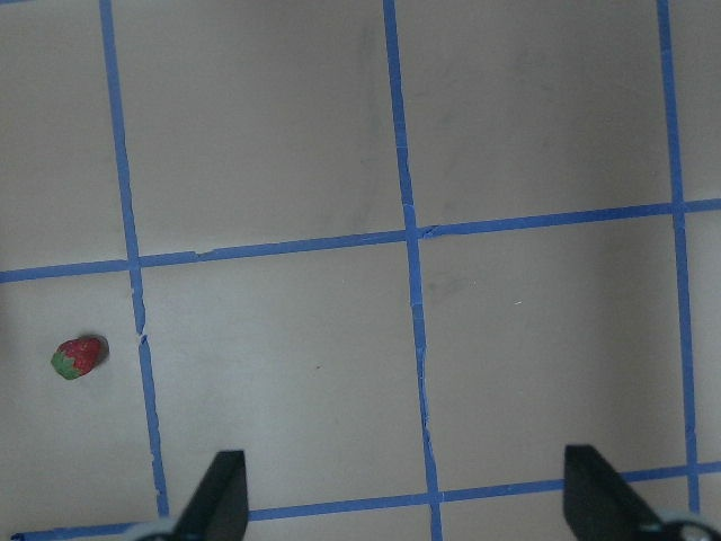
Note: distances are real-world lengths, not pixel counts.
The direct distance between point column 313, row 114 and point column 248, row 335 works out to 7.9 inches.
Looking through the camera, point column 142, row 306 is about 18.1 inches away.
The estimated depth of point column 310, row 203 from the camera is 17.9 inches.
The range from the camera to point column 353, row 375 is 18.3 inches.
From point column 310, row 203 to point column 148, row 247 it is 5.8 inches.
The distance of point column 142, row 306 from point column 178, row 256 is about 2.1 inches.
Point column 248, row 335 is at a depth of 18.2 inches.
